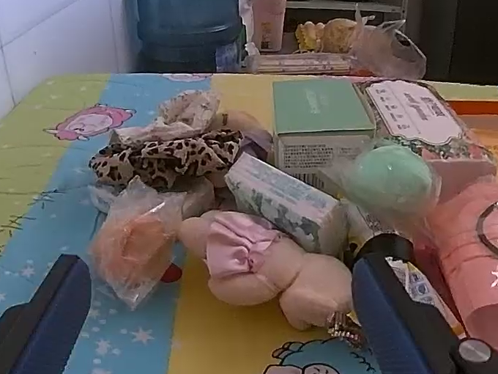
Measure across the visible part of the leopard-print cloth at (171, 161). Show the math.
True span ≈ 9.7 cm
Edges: (95, 172), (239, 153)
Span in pixels = √((239 − 95)² + (172 − 153)²) = 145 px
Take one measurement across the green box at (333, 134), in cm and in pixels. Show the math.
True span ≈ 6.4 cm
Edges: (275, 137), (375, 132)
Span in pixels = √((375 − 275)² + (137 − 132)²) = 100 px
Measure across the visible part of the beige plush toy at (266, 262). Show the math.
True span ≈ 4.0 cm
Edges: (251, 305), (278, 232)
Span in pixels = √((278 − 251)² + (305 − 232)²) = 78 px
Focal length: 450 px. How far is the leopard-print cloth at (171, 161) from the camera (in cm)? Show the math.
Depth = focal length × true span / span in pixels = 450 × 9.7 / 145 = 30.1 cm
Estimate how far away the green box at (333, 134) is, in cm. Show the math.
Depth = focal length × true span / span in pixels = 450 × 6.4 / 100 = 28.8 cm
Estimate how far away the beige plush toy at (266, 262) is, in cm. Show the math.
Depth = focal length × true span / span in pixels = 450 × 4.0 / 78 = 23.1 cm
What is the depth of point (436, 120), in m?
0.298
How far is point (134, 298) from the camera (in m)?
0.220
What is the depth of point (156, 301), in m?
0.244
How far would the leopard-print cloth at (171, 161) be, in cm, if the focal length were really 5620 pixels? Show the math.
Depth = focal length × true span / span in pixels = 5620 × 9.7 / 145 = 376.0 cm
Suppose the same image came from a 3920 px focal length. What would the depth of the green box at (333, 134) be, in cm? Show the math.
Depth = focal length × true span / span in pixels = 3920 × 6.4 / 100 = 250.9 cm
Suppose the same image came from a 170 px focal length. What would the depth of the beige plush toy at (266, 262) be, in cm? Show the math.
Depth = focal length × true span / span in pixels = 170 × 4.0 / 78 = 8.7 cm
